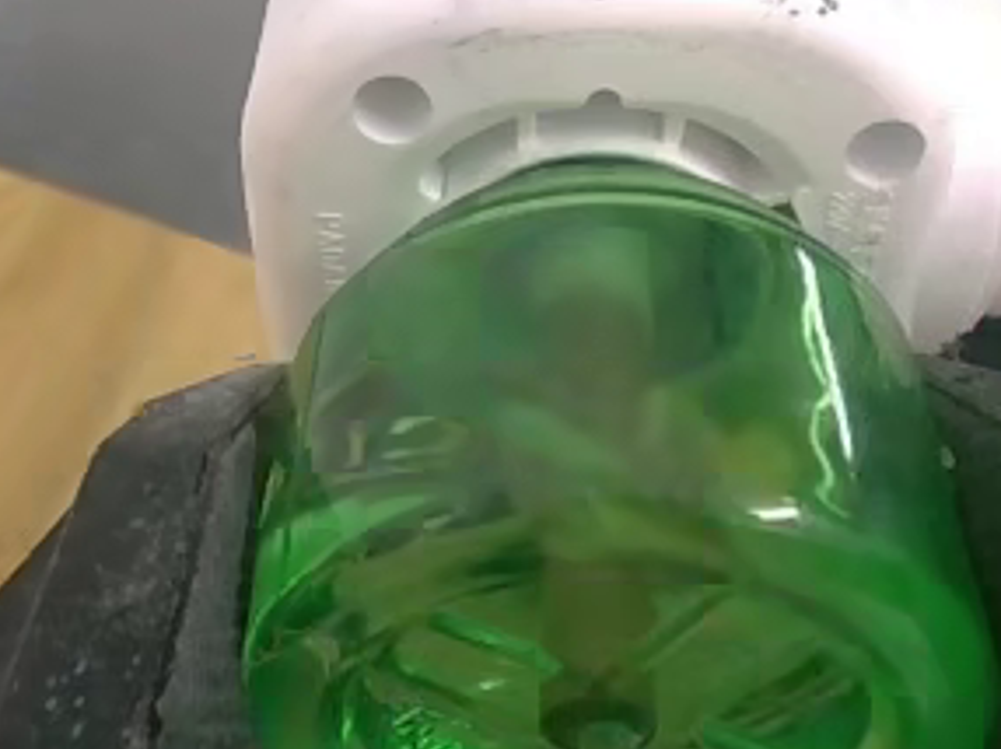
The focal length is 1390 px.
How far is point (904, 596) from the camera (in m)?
0.073
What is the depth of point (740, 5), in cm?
8.8
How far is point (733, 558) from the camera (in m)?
0.070
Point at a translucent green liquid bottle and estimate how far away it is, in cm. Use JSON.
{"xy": [610, 484], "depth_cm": 6.9}
